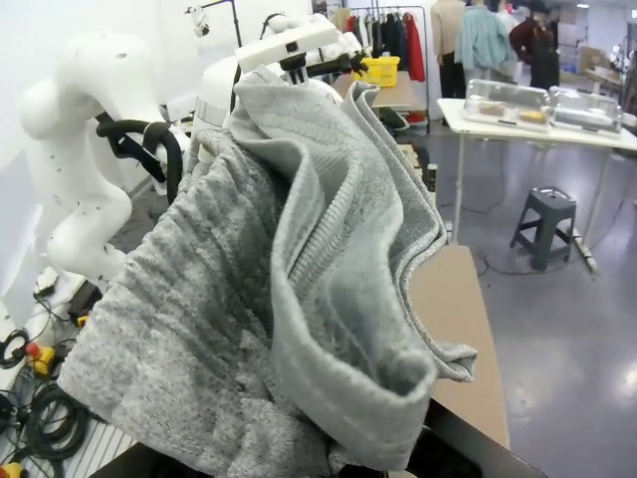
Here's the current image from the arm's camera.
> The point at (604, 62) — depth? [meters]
Looks like 4.024 m.
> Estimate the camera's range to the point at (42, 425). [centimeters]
Close to 63.3 cm.
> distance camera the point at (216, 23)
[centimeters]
211.0 cm or so.
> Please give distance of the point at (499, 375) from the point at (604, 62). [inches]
I get 258.3 in.
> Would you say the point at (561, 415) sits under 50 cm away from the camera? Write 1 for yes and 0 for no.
0
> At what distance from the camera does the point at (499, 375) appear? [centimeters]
Somewhere near 52.3 cm.
